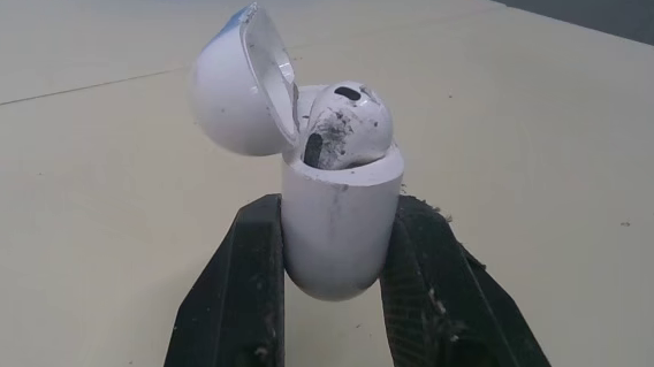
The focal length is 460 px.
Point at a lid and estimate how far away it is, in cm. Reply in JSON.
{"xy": [243, 85], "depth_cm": 6.6}
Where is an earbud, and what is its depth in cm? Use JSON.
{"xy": [351, 122], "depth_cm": 7.0}
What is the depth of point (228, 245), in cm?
7.1
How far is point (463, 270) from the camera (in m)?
0.07
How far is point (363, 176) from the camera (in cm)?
6.9
